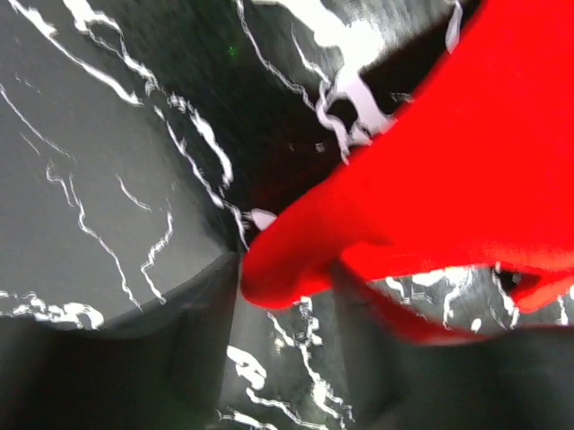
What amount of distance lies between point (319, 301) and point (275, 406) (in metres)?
0.089

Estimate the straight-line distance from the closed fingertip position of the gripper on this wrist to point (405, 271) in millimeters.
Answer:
53

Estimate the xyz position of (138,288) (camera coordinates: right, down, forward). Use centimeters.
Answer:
(-6.8, 3.2, 15.8)

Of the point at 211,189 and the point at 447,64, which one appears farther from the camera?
the point at 211,189

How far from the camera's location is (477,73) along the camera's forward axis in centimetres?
11.2

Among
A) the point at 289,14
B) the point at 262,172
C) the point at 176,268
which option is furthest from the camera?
the point at 176,268

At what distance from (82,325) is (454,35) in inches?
7.76

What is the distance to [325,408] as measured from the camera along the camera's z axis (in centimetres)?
21.3

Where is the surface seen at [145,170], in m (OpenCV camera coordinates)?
(-0.053, -0.018, 0.129)

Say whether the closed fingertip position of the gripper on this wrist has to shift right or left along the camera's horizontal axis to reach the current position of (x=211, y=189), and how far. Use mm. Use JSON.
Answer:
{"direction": "left", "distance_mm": 28}

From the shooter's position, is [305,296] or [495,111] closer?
[495,111]

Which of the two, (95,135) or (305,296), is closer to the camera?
(95,135)

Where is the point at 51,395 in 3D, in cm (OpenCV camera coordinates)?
(-2.7, 2.0, 3.9)

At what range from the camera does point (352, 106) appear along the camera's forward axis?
0.397 ft

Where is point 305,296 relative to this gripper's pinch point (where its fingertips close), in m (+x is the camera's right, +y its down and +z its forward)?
(0.010, 0.018, 0.015)

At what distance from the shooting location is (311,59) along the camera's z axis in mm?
113

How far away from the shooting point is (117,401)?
53 mm

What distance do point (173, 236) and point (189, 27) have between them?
7.9 cm

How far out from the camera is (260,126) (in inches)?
4.85

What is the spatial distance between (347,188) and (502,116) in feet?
0.186

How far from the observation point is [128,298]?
161mm

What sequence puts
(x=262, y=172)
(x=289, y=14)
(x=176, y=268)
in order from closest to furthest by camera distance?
1. (x=289, y=14)
2. (x=262, y=172)
3. (x=176, y=268)

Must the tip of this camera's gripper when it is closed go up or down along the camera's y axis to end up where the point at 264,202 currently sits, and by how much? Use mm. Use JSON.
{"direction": "up", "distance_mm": 26}

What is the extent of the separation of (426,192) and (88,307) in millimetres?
157

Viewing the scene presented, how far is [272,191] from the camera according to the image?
0.136m

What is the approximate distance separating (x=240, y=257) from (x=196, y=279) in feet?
0.135

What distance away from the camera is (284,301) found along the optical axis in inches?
6.11
